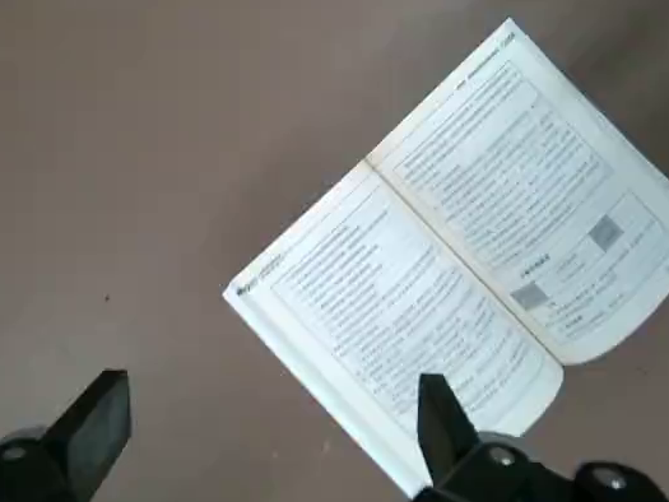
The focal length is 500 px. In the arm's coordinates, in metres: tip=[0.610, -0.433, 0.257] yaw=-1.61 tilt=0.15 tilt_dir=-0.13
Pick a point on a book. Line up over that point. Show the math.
Book: at (467, 238)
Going straight down, the gripper lands at: (293, 291)
Error right in the image ~ 0.140 m
Error up in the image ~ 0.040 m
Image right, in the arm's axes = (cos(yaw), sin(yaw)) = (cos(-1.61), sin(-1.61)) = (-0.039, -0.999)
Image up, in the arm's axes = (-sin(yaw), cos(yaw)) = (0.999, -0.039)
Move = error right * image right + error up * image up = 0.140 * (-0.039, -0.999) + 0.040 * (0.999, -0.039) = (0.035, -0.141) m
New position = tip + move = (0.610, -0.433) + (0.035, -0.141) = (0.645, -0.574) m
Distance to move = sqrt(0.035**2 + (-0.141)**2) = 0.145 m
Lined up before the move (within 0.02 m)? 0.145 >= 0.02, so no
